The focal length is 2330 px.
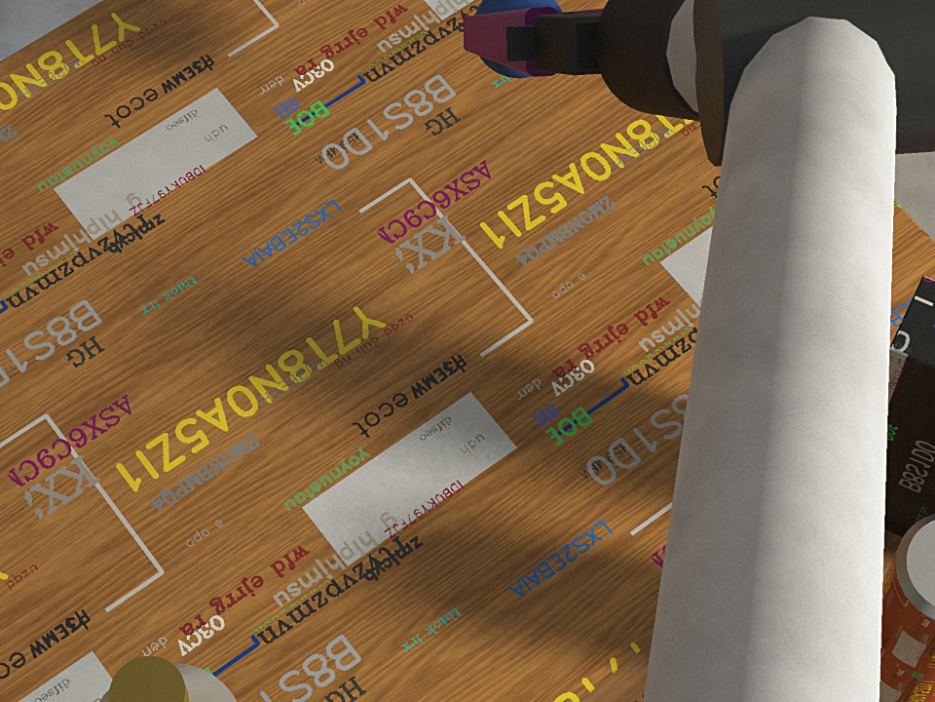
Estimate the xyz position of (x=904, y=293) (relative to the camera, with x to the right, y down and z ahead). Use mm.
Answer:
(229, -30, 1223)

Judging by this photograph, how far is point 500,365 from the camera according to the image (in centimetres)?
120.6

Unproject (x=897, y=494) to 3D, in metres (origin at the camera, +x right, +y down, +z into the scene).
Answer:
(0.207, 0.069, 1.124)

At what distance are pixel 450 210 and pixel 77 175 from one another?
0.664 ft

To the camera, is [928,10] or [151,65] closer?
[928,10]

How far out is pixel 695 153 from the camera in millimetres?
1262

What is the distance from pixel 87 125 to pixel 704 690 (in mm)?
777

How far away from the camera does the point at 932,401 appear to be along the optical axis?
3.380 feet

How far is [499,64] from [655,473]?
0.220 m

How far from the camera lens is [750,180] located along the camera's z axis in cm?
77.1

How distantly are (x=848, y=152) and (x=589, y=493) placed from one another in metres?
0.423

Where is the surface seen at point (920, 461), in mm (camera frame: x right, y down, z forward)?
(211, 51, 1084)

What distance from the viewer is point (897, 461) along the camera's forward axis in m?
1.095

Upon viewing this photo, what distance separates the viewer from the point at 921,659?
3.446ft

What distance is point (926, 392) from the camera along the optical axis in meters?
1.026

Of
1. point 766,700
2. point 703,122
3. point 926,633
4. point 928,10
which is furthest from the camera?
point 926,633

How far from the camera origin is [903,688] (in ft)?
3.574

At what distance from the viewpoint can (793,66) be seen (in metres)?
0.825

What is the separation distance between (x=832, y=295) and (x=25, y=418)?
1.948 feet

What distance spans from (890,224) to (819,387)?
129mm

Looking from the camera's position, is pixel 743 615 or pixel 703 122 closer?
pixel 743 615

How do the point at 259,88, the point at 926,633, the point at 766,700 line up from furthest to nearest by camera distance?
the point at 259,88 > the point at 926,633 > the point at 766,700
